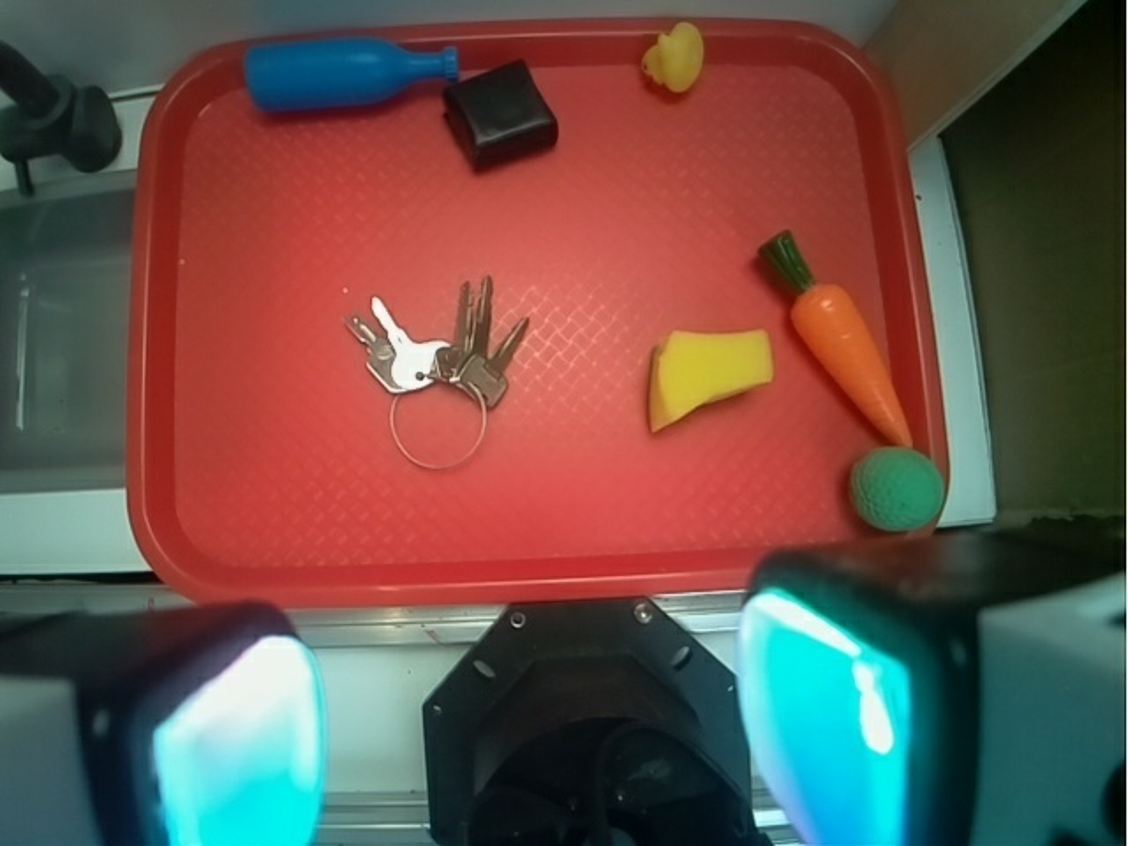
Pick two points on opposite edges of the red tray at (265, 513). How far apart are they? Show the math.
Actual size ≈ 40.5 cm
Edge pixels: (131, 321), (926, 302)
Apparent size = √((926 − 131)² + (321 − 302)²) = 795 px
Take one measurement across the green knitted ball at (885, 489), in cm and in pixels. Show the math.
Actual size ≈ 4.1 cm
Edge pixels: (850, 489), (943, 489)
Apparent size = 943 − 850 = 93 px
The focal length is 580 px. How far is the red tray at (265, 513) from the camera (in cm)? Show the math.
Depth = focal length × actual size / apparent size = 580 × 40.5 / 795 = 29.5 cm
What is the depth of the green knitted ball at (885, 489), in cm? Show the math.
Depth = focal length × actual size / apparent size = 580 × 4.1 / 93 = 25.6 cm
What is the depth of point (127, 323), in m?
0.302
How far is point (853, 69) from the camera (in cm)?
30.2
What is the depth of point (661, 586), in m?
0.273
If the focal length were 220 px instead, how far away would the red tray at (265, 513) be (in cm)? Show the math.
Depth = focal length × actual size / apparent size = 220 × 40.5 / 795 = 11.2 cm
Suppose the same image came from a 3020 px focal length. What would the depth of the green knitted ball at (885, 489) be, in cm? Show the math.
Depth = focal length × actual size / apparent size = 3020 × 4.1 / 93 = 133.1 cm
